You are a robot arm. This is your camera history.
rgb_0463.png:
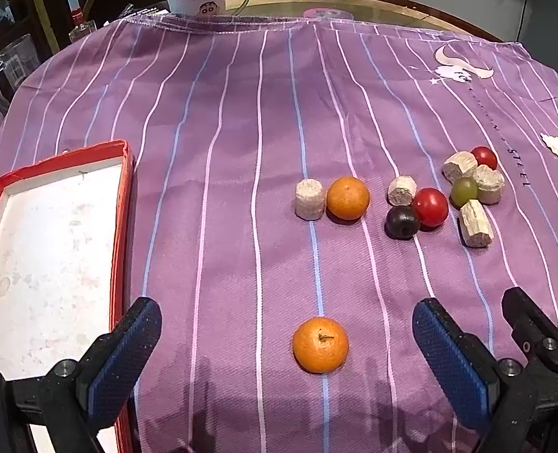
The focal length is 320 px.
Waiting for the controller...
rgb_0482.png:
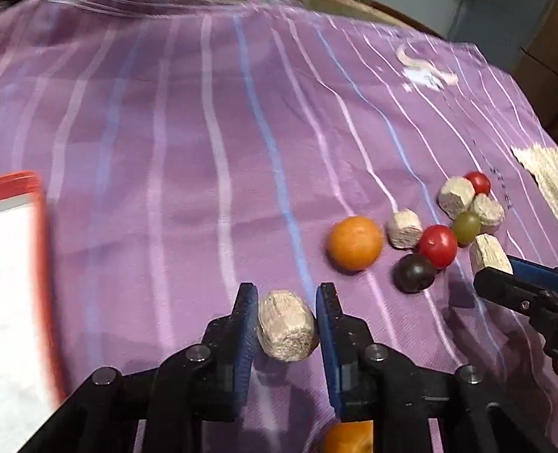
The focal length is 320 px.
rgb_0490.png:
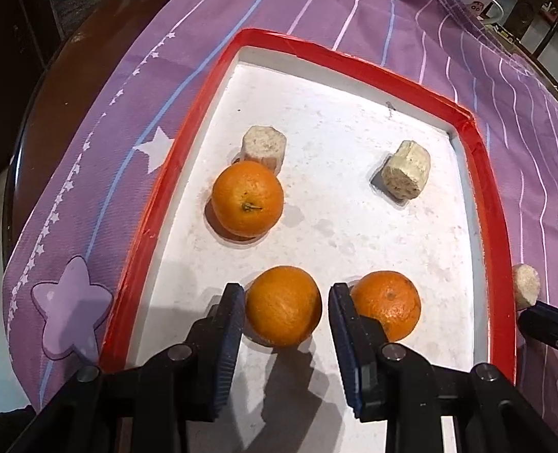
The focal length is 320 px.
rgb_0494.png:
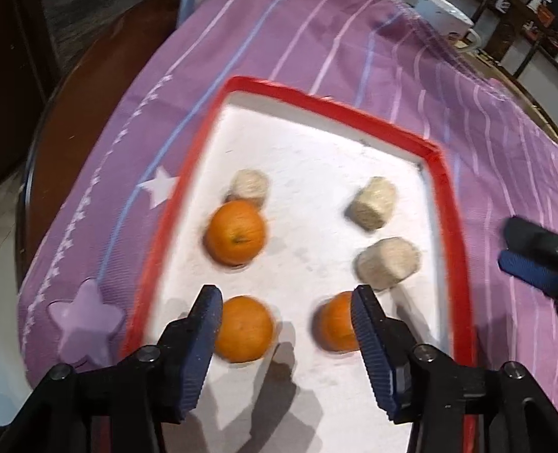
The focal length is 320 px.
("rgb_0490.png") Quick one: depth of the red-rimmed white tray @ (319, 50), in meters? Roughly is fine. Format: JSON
{"result_m": 0.20}
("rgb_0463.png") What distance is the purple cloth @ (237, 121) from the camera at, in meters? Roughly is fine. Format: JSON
{"result_m": 0.32}
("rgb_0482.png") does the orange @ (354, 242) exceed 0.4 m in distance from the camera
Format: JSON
{"result": false}
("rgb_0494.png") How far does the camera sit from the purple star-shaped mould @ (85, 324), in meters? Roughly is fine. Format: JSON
{"result_m": 0.16}
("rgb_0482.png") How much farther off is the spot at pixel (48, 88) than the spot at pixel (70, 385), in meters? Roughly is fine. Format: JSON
{"result_m": 0.09}
